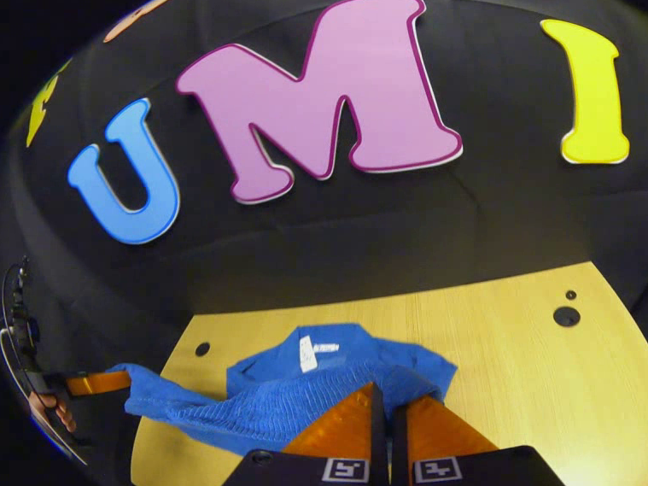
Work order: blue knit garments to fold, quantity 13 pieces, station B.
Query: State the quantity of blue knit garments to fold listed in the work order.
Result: 13 pieces
Query: What distance is the garment @ (344, 352) from the camera at in centimeters?
Result: From where the picture was taken, the garment @ (344, 352) is about 46.7 centimetres away.
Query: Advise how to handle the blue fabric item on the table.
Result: Grip it gently by its edges and lift slowly so the fabric does not stretch or snag.
Query: What's the z-distance of the table @ (557, 382) from the camera in centimeters?
Result: Looking through the camera, the table @ (557, 382) is about 24.3 centimetres away.
Query: Quick one: depth of pixel (354, 327) in centimeters?
Result: In this image, the depth of pixel (354, 327) is roughly 50.1 centimetres.
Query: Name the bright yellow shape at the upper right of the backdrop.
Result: The letter I
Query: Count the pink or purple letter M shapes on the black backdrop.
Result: There is one letter M.
